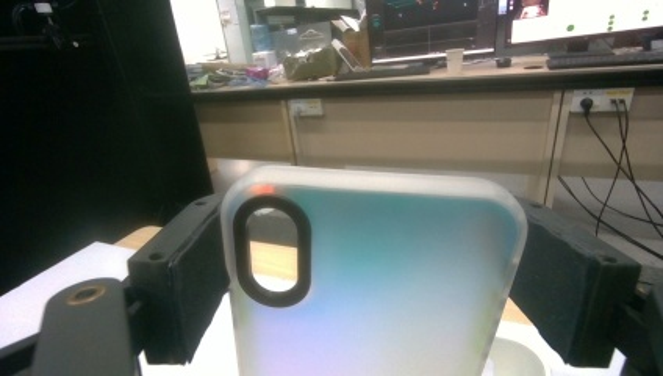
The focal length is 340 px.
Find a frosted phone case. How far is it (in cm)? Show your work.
Position in the image: (390, 309)
Endpoints: (229, 271), (515, 271)
Apparent span = 515 - 229 = 286 px
Real span ~ 6.8 cm
Depth = focal length * real span / apparent span = 340 * 6.8 / 286 = 8.1 cm
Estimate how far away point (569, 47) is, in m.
1.519
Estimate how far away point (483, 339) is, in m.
0.085
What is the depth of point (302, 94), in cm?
160.6
